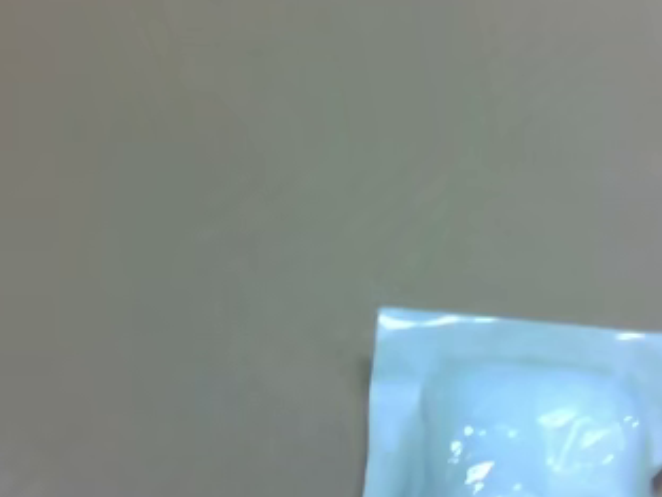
1. What is the distance between the camera and the spot at pixel column 262, row 404? A rough figure will do. Write numbers in words.
Twenty-nine centimetres
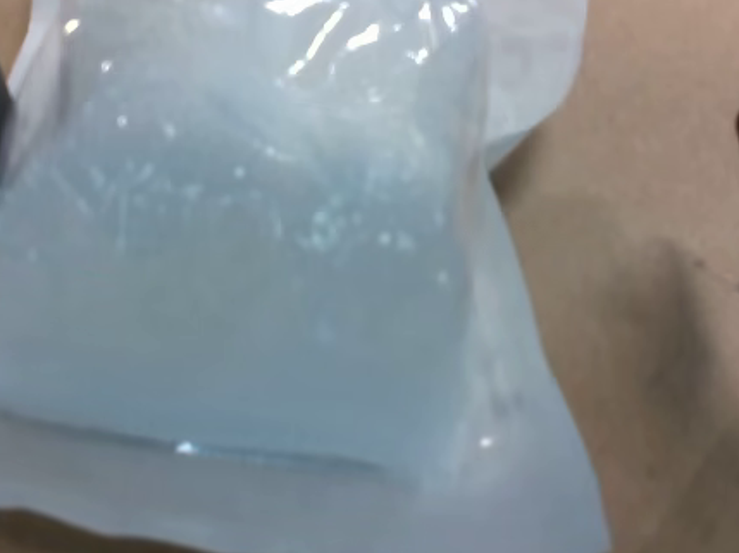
2. What is the distance between the camera and the cotton packet at pixel column 269, row 259? A rough figure will do. Write numbers in words.
Nine centimetres
